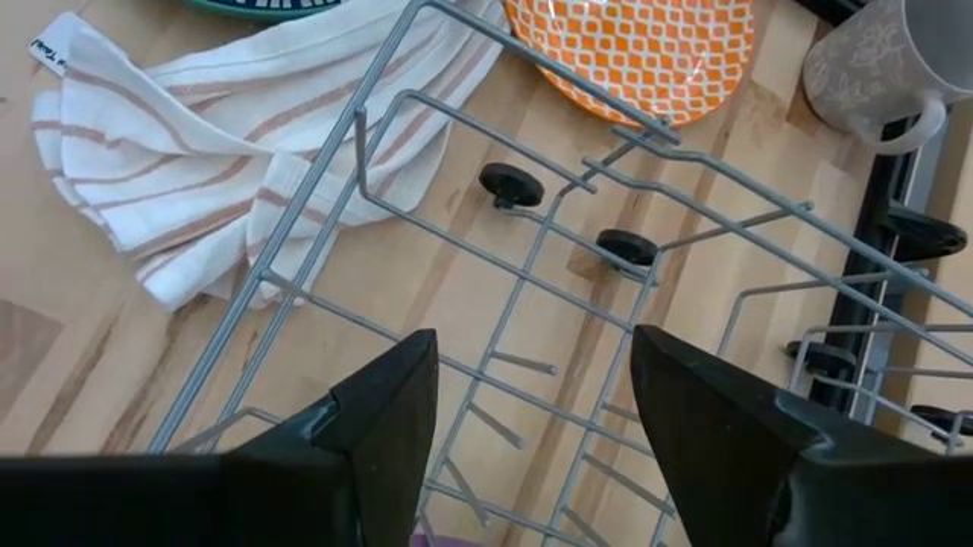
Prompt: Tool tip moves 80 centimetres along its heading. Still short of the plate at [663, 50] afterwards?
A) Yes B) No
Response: B)

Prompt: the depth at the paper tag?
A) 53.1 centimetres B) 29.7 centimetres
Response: B)

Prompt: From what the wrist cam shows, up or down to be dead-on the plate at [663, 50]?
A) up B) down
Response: A)

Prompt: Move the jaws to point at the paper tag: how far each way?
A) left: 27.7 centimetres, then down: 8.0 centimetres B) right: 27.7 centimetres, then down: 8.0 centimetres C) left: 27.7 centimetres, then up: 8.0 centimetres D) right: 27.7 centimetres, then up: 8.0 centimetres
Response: C)

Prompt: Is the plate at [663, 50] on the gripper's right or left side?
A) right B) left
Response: A)

